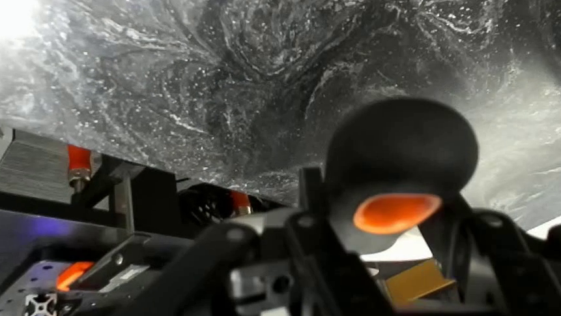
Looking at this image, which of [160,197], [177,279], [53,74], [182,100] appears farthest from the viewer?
[160,197]

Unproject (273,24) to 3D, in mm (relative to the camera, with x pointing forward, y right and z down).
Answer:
(259, -4, -73)

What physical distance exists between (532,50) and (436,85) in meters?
0.068

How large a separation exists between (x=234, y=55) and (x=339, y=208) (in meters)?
0.154

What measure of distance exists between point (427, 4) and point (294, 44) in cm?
8.0

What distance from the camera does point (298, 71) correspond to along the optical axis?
29.5 cm

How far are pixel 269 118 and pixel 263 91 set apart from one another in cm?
2.8

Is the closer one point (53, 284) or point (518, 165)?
point (53, 284)

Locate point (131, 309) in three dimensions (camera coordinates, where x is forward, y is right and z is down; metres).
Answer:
(0.094, -0.029, 0.030)

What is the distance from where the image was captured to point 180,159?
0.345 m

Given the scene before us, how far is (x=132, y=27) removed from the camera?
24.0 centimetres

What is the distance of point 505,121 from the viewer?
406 mm

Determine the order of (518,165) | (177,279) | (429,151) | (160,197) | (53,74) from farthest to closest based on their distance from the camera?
1. (518,165)
2. (160,197)
3. (53,74)
4. (429,151)
5. (177,279)

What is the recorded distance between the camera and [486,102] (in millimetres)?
373

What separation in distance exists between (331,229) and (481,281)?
0.037 m

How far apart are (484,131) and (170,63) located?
0.914ft

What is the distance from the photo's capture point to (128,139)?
0.313 m

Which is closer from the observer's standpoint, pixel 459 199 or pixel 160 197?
pixel 459 199

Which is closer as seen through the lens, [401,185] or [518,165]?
[401,185]

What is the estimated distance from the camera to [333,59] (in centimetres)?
29.2

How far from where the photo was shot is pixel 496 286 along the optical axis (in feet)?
0.309

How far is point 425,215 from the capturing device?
0.144 meters

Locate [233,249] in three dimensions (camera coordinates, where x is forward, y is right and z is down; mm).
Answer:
(113, -11, 21)
